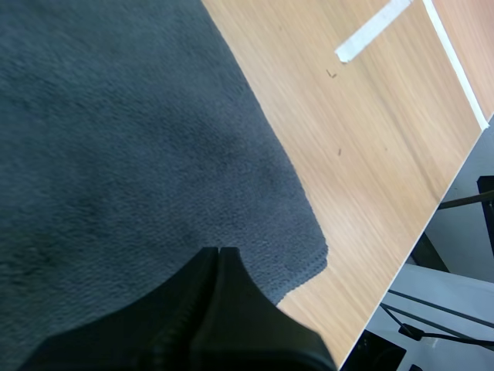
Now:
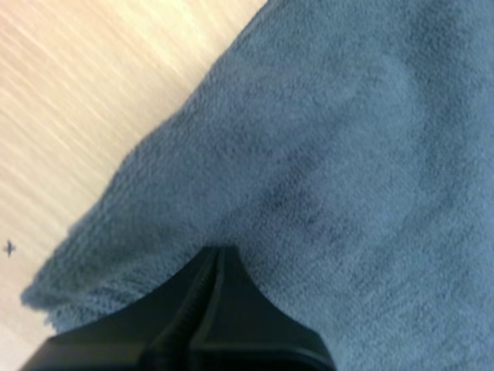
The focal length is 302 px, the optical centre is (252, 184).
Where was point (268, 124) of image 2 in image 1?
out of view
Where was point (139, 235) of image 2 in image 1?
out of view
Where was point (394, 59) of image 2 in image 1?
out of view
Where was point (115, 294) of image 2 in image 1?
out of view
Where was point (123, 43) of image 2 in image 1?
out of view
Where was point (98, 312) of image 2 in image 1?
out of view
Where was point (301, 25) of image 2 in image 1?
out of view
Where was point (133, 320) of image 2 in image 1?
on the gripper
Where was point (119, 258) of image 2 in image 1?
out of view
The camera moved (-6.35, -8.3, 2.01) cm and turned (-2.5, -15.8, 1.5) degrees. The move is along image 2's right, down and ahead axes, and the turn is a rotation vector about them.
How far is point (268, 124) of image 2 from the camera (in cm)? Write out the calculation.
Match in image 1: out of view, so can't triangulate
Depth by eye ≈ 12.5 cm
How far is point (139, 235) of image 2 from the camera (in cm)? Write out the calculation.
Match in image 1: out of view, so can't triangulate
Depth by eye ≈ 11.8 cm
